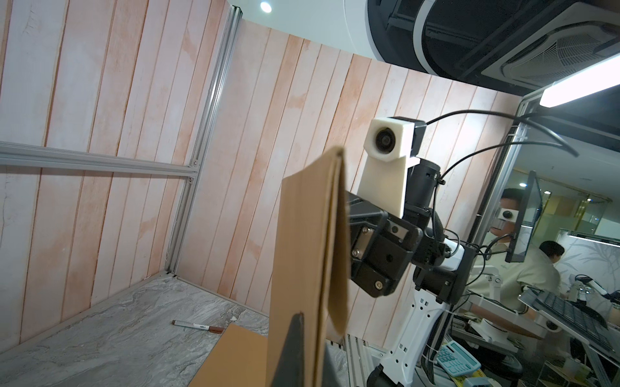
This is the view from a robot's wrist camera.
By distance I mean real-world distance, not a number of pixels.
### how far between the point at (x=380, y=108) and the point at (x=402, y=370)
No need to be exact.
Roughly 720 millimetres in a straight line.

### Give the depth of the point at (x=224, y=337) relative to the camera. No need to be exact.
Approximately 608 millimetres.

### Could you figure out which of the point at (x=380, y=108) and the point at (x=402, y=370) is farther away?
I think the point at (x=380, y=108).

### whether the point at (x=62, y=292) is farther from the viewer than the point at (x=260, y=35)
nope

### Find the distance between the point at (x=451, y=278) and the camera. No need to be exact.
Close to 466 millimetres.

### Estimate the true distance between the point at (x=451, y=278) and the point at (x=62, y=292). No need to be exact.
The distance is about 888 millimetres.

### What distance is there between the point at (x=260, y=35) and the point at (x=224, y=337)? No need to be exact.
~943 millimetres

